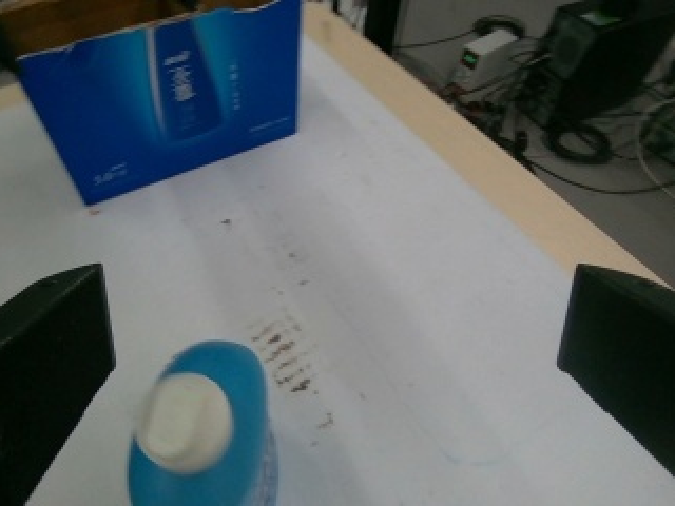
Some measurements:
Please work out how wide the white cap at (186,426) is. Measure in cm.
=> about 3.1 centimetres
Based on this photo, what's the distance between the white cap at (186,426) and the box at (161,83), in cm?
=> about 33.6 centimetres
